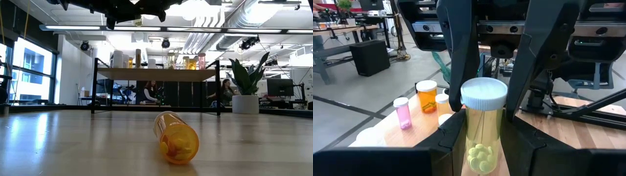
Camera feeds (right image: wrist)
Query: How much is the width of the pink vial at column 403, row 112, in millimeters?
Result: About 22 mm, judging by the image.
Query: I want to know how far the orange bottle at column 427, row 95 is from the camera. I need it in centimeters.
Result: Close to 35.6 cm.
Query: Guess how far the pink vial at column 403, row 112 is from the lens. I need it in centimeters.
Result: Around 30.7 cm.
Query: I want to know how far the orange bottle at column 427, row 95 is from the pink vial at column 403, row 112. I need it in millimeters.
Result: Straight line: 67 mm.
